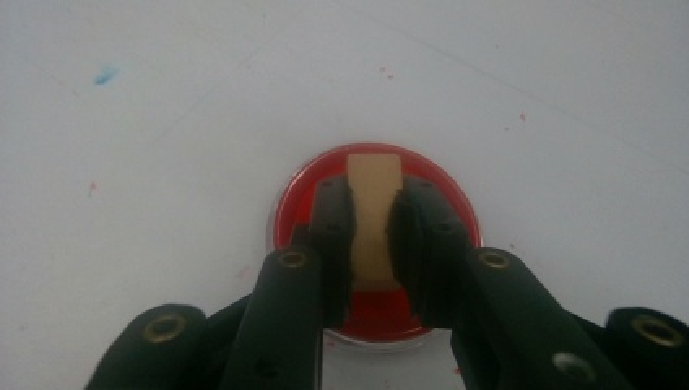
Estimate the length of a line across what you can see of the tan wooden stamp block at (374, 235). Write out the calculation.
Real size: about 3.7 cm
Edge pixels: (374, 155), (374, 291)
Apparent size = 291 - 155 = 136 px
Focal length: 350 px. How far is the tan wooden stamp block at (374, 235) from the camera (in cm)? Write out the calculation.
Depth = focal length * real size / apparent size = 350 * 3.7 / 136 = 9.5 cm
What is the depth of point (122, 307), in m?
0.124
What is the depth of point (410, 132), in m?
0.169
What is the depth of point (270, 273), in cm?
6.8
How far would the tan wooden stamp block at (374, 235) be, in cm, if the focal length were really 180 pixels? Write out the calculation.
Depth = focal length * real size / apparent size = 180 * 3.7 / 136 = 4.9 cm
